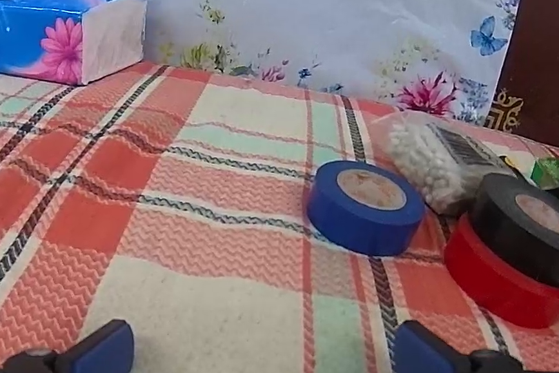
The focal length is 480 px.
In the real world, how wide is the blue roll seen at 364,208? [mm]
52
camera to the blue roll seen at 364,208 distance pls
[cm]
21.2
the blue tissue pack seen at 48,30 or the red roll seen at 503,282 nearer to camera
red roll
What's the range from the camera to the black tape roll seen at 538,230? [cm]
19.5
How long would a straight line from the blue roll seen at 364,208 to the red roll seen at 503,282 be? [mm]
71
